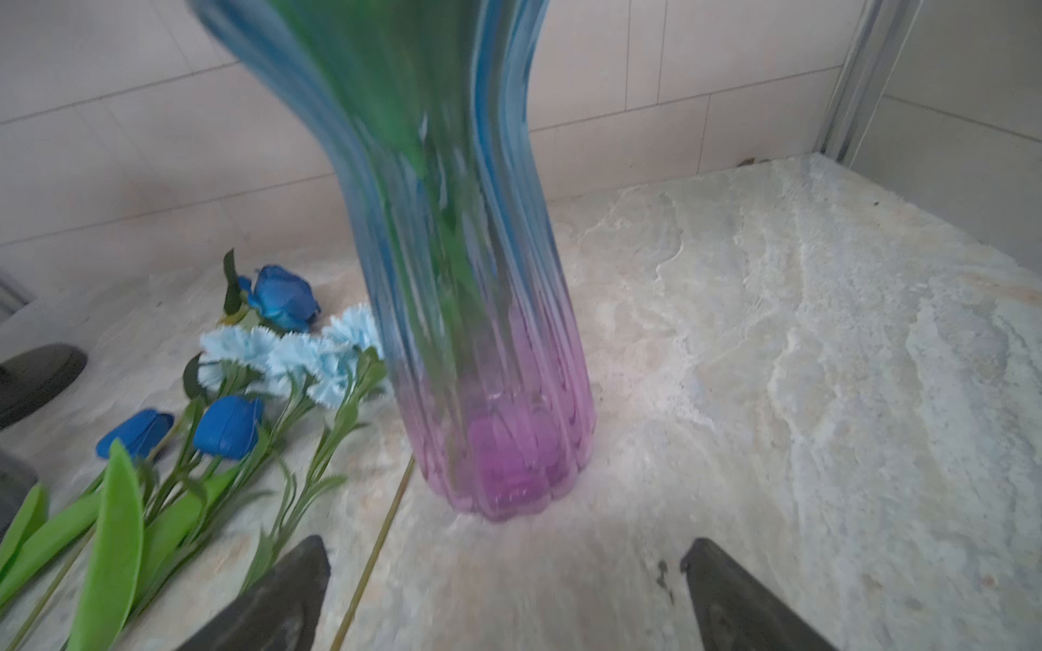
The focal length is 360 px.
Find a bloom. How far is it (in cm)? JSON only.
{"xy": [280, 297], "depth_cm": 33.4}
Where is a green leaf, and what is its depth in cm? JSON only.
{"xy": [106, 593], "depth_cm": 19.0}
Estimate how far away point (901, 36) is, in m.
0.36
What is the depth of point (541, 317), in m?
0.15
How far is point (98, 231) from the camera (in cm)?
51.8
